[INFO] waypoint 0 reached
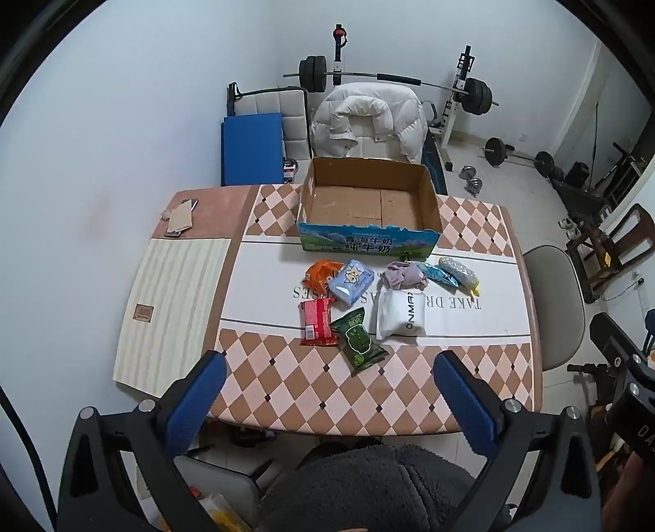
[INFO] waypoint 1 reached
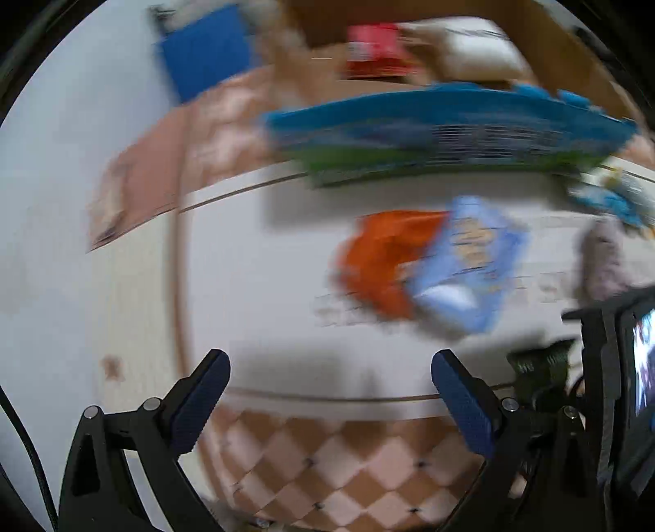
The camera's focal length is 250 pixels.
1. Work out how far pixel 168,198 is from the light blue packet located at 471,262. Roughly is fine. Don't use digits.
Thirty-nine centimetres.
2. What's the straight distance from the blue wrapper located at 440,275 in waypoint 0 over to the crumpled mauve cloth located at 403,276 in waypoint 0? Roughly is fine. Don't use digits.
Eleven centimetres.
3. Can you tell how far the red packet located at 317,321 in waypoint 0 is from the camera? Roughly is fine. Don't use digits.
Fifty-three centimetres.
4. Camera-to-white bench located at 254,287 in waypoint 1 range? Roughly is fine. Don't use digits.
Twenty-five centimetres.
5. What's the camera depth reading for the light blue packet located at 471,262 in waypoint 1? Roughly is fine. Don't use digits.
Eighteen centimetres.
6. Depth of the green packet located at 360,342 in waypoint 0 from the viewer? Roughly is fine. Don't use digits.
Fifty centimetres.
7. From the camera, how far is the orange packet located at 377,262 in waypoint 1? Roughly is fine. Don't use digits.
Nineteen centimetres.
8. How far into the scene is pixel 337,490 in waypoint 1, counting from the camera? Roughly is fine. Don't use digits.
Twenty-one centimetres.
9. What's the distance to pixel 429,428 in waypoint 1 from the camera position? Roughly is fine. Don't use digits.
Twenty centimetres.
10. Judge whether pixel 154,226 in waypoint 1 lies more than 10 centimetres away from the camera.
Yep.
